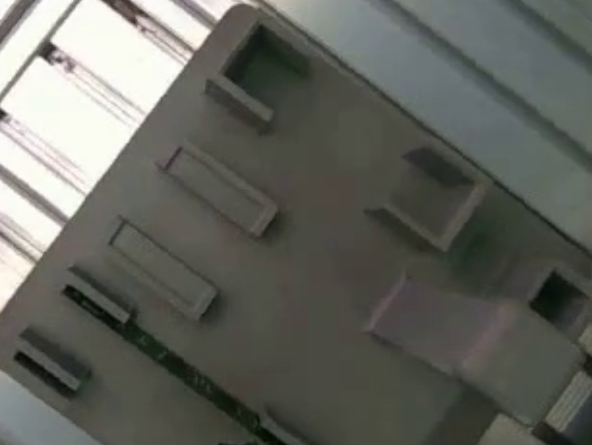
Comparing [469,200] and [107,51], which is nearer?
[469,200]

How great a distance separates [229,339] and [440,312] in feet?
0.355

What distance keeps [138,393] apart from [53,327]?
5.0 cm

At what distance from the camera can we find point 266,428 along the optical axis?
0.349 m

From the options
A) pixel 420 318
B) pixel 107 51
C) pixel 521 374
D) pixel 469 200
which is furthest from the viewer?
pixel 107 51

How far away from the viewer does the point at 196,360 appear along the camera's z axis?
14.06 inches

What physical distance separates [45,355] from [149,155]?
101mm

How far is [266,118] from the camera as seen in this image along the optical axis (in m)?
0.325

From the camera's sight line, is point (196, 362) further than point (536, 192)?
No

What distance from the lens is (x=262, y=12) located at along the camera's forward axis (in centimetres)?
32.2

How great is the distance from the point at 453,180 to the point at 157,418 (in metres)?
0.173

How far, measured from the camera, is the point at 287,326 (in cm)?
36.3

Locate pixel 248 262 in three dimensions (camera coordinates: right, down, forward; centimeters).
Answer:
(-2.3, 1.8, 35.9)

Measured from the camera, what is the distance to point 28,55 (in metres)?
0.354

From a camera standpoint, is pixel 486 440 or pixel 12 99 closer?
pixel 12 99

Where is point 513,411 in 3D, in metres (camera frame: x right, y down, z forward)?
(0.063, 0.055, 0.236)

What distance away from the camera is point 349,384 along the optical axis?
36.8 centimetres

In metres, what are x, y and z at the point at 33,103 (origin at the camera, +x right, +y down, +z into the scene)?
(-0.125, -0.057, 0.354)

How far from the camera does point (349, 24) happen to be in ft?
1.227

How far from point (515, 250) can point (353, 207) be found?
0.081 meters

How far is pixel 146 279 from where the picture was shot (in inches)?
13.57

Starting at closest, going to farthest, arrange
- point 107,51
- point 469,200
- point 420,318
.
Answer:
point 420,318, point 469,200, point 107,51

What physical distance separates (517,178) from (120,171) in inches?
7.54
